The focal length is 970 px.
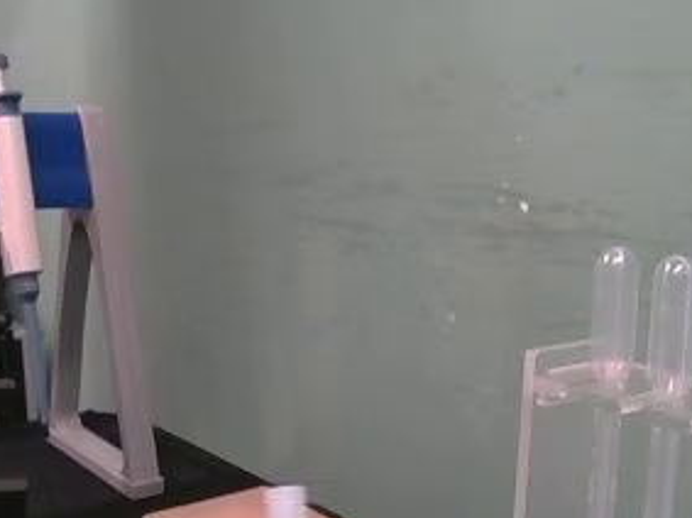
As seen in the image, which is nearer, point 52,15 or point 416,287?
point 416,287

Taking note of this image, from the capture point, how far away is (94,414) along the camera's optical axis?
0.872m

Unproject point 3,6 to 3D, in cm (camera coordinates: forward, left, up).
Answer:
(182.6, 64.0, 46.8)

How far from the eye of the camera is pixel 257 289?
3.932 feet

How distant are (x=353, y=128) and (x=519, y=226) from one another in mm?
252

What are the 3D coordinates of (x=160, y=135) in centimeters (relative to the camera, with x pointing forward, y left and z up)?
(137.1, 26.2, 17.1)

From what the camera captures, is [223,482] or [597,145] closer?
[223,482]

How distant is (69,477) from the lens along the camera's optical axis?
27.62 inches

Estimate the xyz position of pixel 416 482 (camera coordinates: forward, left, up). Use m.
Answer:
(0.983, -0.073, -0.232)

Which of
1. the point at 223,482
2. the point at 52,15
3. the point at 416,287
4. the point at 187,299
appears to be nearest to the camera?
the point at 223,482

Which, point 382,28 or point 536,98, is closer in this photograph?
point 536,98

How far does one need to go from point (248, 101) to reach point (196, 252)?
0.777 ft

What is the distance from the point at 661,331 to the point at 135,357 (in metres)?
0.471

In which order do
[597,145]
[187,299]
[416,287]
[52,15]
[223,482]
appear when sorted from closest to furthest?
[223,482] → [597,145] → [416,287] → [187,299] → [52,15]

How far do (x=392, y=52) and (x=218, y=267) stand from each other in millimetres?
423

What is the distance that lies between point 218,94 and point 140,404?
2.109 feet

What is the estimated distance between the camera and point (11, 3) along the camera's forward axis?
1.790 metres

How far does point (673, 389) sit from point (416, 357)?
0.693m

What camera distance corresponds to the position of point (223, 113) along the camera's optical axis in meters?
1.233

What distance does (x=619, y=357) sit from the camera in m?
0.300

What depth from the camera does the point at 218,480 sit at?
0.702 meters

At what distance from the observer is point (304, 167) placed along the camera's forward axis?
1105 millimetres

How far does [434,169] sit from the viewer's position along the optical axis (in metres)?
0.937
